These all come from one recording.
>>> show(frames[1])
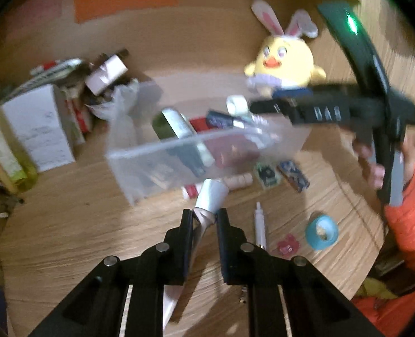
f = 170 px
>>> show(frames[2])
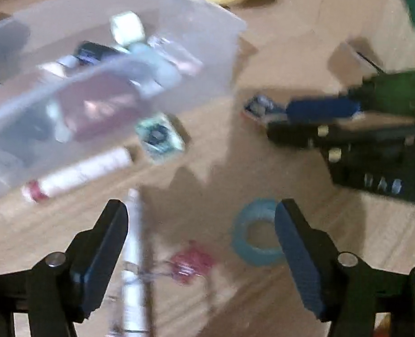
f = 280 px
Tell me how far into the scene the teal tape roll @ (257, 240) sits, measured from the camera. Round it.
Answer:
17 centimetres
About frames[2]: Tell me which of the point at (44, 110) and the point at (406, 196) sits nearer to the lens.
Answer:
the point at (406, 196)
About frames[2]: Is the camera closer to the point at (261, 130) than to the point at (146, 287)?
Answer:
no
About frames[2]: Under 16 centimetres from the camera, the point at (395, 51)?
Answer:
no
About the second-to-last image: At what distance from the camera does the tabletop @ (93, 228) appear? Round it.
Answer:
15 centimetres
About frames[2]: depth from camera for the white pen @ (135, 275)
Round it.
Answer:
15 centimetres
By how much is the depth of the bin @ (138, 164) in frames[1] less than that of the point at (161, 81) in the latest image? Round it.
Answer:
5 centimetres
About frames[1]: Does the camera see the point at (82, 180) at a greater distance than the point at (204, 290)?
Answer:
yes
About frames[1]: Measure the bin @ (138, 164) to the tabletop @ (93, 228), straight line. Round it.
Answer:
10 centimetres
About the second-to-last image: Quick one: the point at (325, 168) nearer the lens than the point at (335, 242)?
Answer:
no
